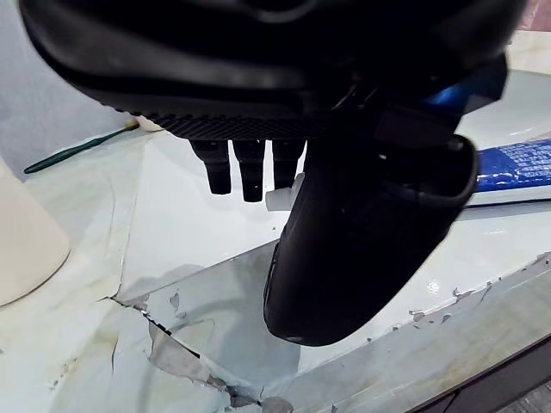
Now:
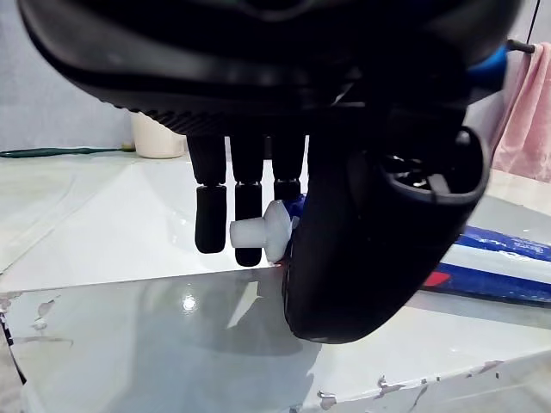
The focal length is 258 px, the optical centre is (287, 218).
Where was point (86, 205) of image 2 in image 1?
[139, 201]
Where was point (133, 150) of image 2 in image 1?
[137, 126]
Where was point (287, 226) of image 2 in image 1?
hidden
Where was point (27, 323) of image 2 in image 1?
[170, 315]
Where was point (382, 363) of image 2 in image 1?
[452, 278]
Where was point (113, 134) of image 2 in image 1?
[111, 116]
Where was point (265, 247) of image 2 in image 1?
hidden
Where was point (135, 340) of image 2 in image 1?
[256, 306]
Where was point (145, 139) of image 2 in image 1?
hidden
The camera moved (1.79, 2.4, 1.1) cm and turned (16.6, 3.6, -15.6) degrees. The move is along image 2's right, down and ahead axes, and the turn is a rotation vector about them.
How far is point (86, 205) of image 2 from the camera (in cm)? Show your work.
In image 1: (139, 201)
Lens distortion: small
Corrected for the turn = (139, 201) rotated by (-16.6, -3.6, 15.6) degrees = (117, 233)
Parallax in x = 117 − 86 = 31 px
Pixels from centre = 117 − 287 = -170 px
Depth = (focal length × move right − pixels from centre × move ahead) ÷ parallax = (258 × 1.79 − (-170) × 1.1) ÷ 31 = (461.82 − (-187)) ÷ 31 = 648.82 ÷ 31 = 20.9 cm
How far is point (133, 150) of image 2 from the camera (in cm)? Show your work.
In image 1: (137, 126)
Lens distortion: small
Corrected for the turn = (137, 126) rotated by (-16.6, -3.6, 15.6) degrees = (147, 165)
Parallax in y = 165 − 150 = 15 px
Pixels from centre = 165 − 218 = -53 px
Depth = (focal length × move down − pixels from centre × move ahead) ÷ parallax = (258 × 2.4 − (-53) × 1.1) ÷ 15 = (619.2 − (-58.3)) ÷ 15 = 677.5 ÷ 15 = 45.2 cm
